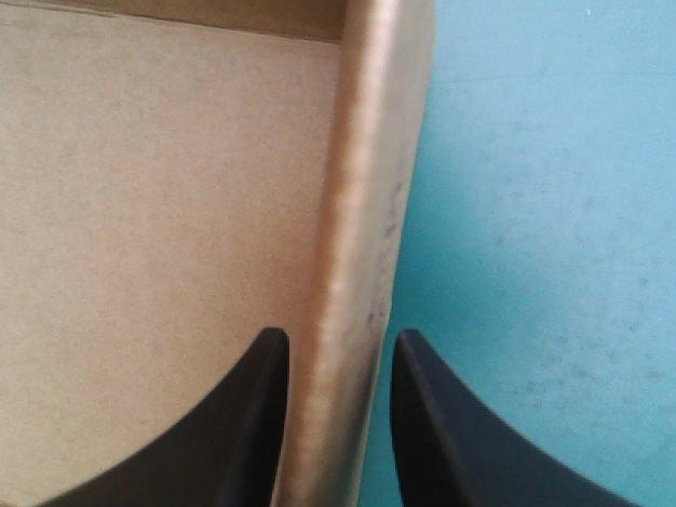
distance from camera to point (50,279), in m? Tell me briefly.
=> Measured from the camera, point (50,279) is 0.179m away.
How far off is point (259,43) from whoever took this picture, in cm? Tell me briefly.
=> Measured from the camera, point (259,43) is 15.3cm away.
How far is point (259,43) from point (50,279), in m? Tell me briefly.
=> The vector from point (259,43) to point (50,279) has a length of 0.104m.
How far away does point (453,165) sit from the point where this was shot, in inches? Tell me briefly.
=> The camera is separated from point (453,165) by 6.6in.
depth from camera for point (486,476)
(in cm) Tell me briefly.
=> From the lens, point (486,476) is about 6.9cm away.
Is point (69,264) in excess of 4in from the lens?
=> Yes
